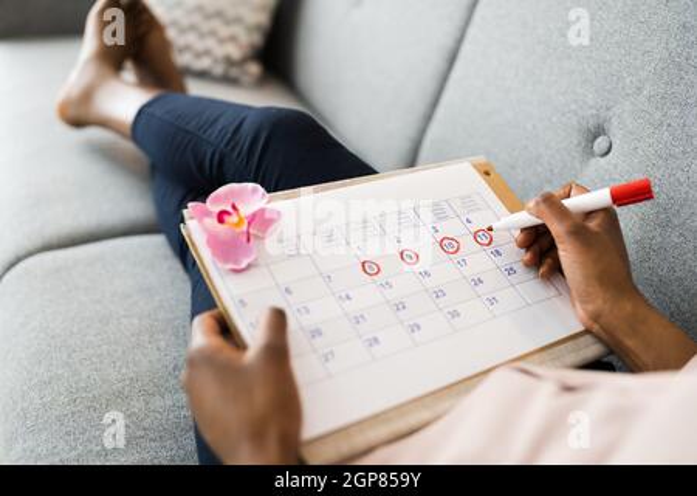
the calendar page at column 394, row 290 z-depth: 81 cm.
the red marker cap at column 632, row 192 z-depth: 81 cm.
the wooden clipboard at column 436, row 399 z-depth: 75 cm.
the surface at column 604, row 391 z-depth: 70 cm.
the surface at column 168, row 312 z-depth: 100 cm.
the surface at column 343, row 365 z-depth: 75 cm.
